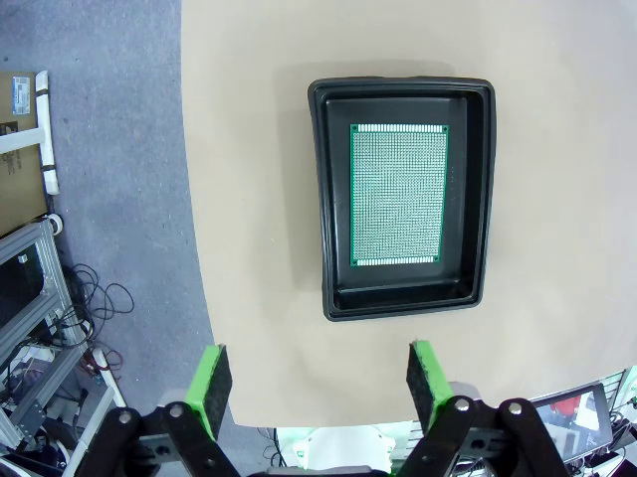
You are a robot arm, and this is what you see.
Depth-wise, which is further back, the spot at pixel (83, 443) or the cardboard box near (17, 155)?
It's the spot at pixel (83, 443).
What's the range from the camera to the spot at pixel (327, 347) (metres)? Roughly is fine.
That's 0.34 m.
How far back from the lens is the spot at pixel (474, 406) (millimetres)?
Maybe 94 mm.
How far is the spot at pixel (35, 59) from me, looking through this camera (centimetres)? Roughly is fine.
It's 93 cm away.
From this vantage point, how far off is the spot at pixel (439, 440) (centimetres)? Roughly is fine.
I'd estimate 8 cm.
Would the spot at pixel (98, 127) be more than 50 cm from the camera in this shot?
Yes.
